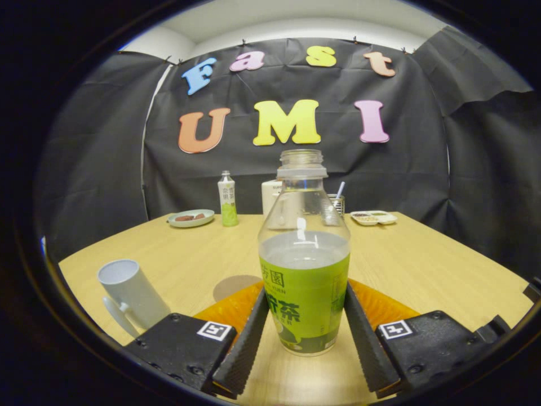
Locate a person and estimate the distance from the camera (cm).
not in the image
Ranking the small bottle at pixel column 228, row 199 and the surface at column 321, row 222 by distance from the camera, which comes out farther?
small bottle at pixel column 228, row 199
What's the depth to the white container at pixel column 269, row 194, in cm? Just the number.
53.0
